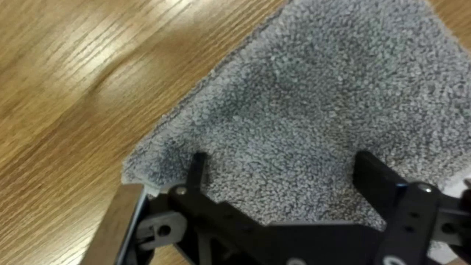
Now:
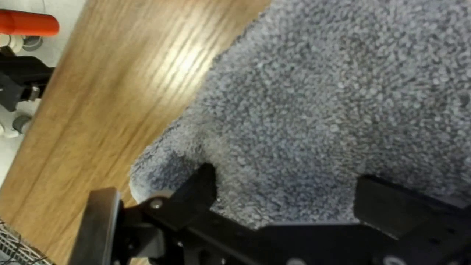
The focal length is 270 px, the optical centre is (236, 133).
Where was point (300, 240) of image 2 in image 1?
on the gripper
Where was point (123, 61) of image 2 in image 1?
out of view
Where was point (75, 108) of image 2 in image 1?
out of view
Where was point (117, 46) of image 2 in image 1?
out of view
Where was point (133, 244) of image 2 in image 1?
on the gripper
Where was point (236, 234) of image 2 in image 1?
on the gripper
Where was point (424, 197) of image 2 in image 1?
on the gripper
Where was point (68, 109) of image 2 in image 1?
out of view
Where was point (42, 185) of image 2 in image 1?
out of view
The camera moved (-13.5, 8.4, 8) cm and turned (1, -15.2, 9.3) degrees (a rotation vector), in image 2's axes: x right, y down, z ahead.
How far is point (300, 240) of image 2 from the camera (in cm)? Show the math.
Same point in image 1: it moves with the camera, so can't triangulate
Estimated depth ≈ 8.6 cm
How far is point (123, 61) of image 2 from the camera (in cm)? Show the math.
Same point in image 1: out of view, so can't triangulate
Estimated depth ≈ 16.1 cm
